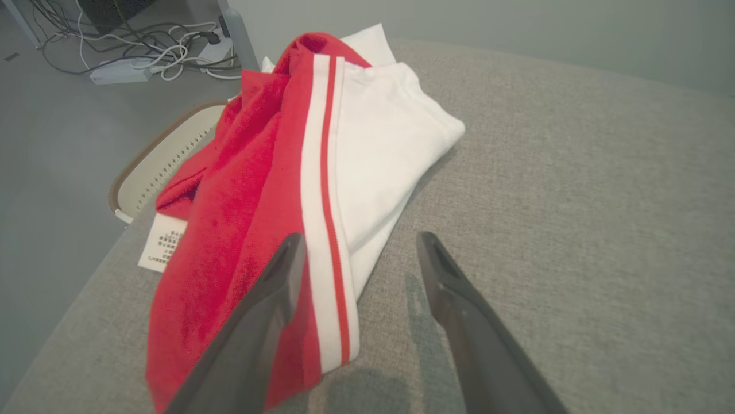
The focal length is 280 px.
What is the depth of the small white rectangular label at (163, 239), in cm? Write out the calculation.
Real size ≈ 3.0 cm
Edges: (152, 269), (172, 217)
Apparent size = √((172 - 152)² + (269 - 217)²) = 56 px
Distance from the camera = focal length · real size / apparent size = 280 · 3.0 / 56 = 15.0 cm
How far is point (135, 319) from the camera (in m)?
0.143
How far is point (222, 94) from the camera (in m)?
0.883
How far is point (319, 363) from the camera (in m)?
0.109
